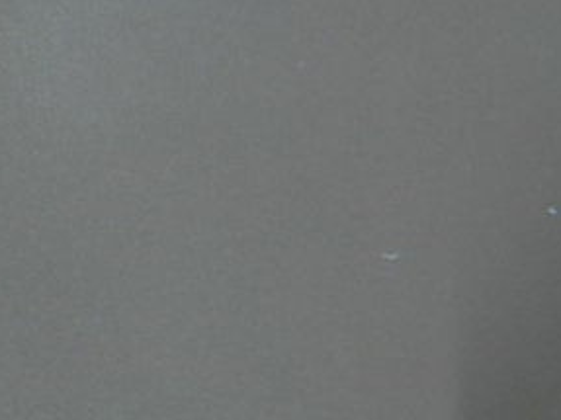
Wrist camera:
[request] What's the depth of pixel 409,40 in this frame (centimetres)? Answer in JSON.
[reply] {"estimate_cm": 17.8}
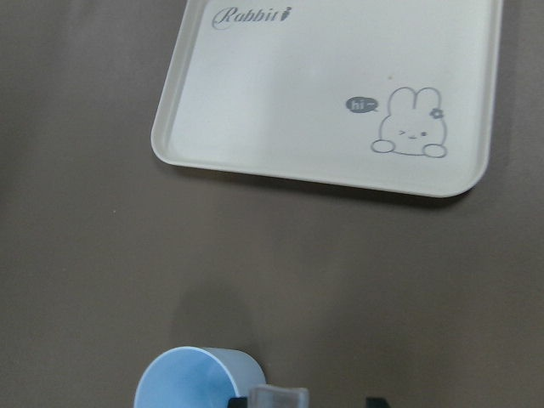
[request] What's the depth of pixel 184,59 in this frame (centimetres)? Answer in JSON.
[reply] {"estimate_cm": 42.2}
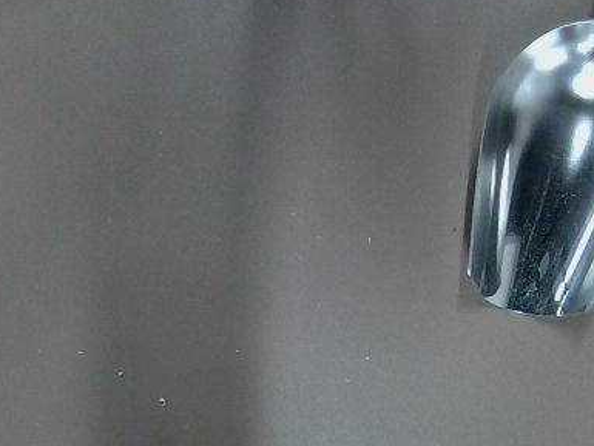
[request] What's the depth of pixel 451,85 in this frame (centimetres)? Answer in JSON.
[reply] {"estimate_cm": 38.0}
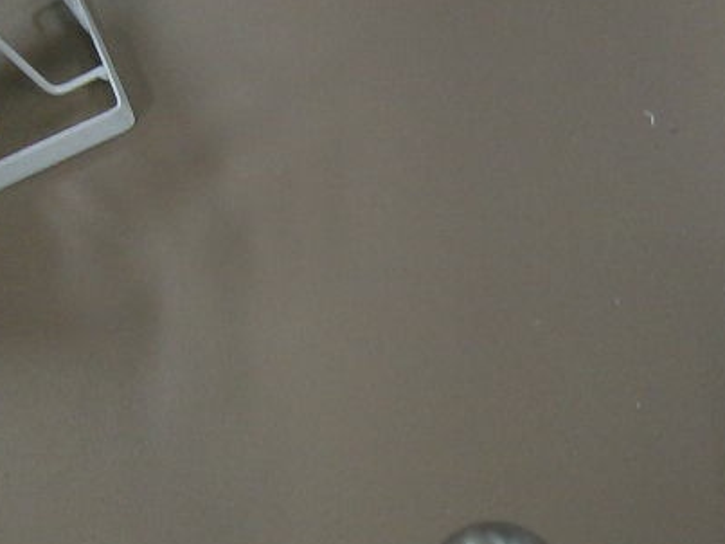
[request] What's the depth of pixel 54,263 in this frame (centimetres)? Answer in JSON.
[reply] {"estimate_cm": 37.0}
